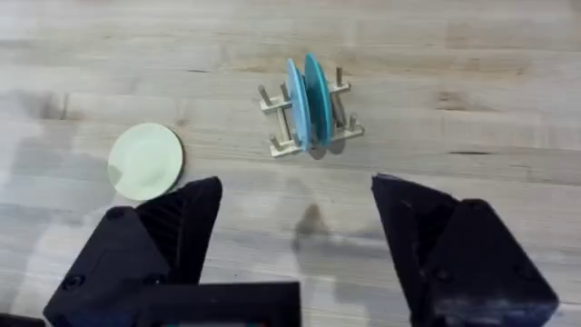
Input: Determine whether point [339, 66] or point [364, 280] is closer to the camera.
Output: That's point [364, 280].
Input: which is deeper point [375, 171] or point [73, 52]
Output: Point [73, 52] is further away.
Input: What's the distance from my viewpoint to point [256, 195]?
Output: It's about 45.8cm away.
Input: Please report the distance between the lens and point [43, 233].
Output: Roughly 48.7cm.
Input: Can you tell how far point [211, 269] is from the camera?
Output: Approximately 44.5cm.
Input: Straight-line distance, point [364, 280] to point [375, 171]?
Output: It comes to 14.0cm.
